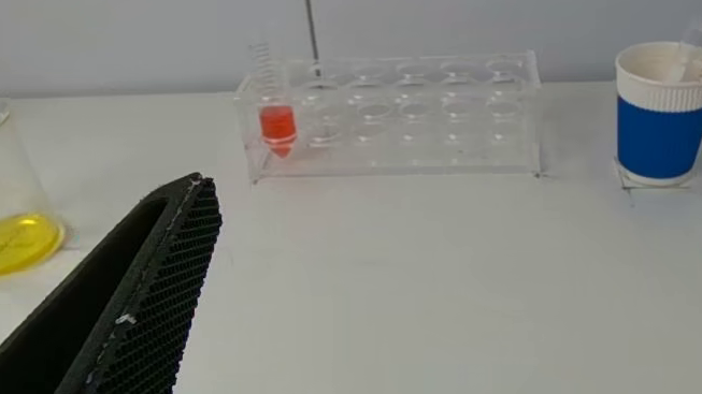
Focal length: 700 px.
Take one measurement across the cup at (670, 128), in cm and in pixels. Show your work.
Physical span ≈ 11.0 cm
Endpoints: (670, 41), (670, 185)
Apparent span = 185 − 41 = 144 px
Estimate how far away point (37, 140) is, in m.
0.652
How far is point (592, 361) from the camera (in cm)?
39.9
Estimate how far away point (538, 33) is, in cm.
69.0
